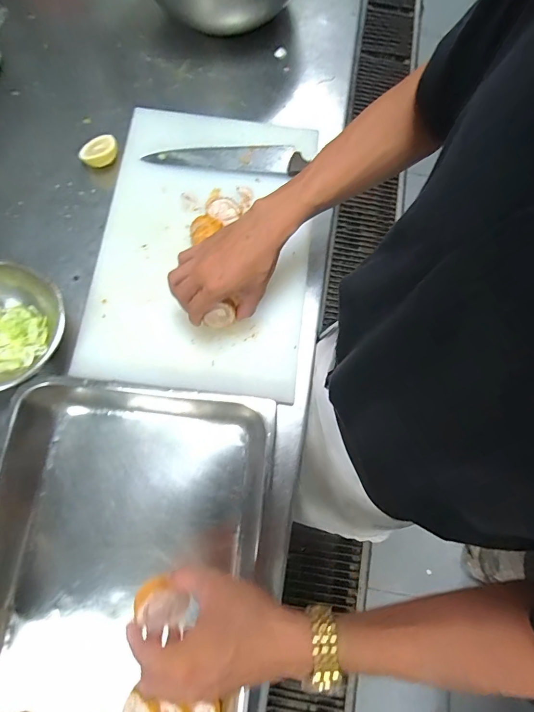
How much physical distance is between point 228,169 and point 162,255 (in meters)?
0.178

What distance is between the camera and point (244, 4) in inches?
24.13

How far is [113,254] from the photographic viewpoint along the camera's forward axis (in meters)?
0.557

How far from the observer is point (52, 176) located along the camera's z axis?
0.613 meters

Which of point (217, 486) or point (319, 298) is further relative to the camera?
point (319, 298)

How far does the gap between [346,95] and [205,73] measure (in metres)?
0.258

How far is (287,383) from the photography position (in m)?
0.529

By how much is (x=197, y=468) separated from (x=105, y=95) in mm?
658

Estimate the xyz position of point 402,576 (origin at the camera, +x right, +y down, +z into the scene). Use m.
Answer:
(0.465, 0.757, 1.317)

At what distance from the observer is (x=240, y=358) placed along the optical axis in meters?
0.536

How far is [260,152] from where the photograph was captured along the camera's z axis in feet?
2.038

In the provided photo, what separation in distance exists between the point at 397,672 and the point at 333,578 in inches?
46.47

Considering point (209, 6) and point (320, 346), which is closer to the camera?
point (320, 346)

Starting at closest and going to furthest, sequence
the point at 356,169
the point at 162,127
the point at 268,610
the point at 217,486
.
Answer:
the point at 268,610 → the point at 356,169 → the point at 217,486 → the point at 162,127

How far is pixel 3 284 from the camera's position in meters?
0.508

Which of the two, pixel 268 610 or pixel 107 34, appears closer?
pixel 268 610

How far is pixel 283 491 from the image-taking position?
20.19 inches

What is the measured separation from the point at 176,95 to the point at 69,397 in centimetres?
54.5

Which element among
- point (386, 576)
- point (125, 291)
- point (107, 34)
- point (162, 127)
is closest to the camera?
point (125, 291)

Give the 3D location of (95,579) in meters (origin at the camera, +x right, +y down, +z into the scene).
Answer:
(-0.214, 0.280, 0.480)

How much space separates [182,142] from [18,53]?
1.211 feet

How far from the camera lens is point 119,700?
0.783m

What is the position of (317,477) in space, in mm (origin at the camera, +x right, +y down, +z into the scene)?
(69, 166, 523)
